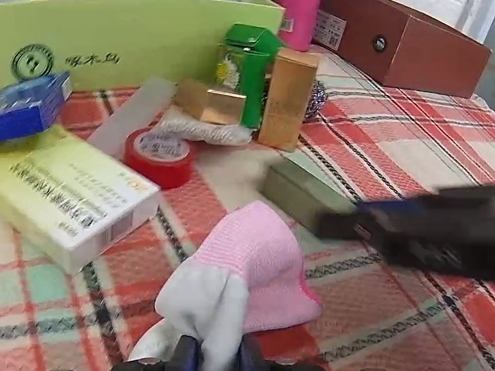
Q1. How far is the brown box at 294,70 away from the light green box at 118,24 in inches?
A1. 6 inches.

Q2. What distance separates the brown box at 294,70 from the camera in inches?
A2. 11 inches.

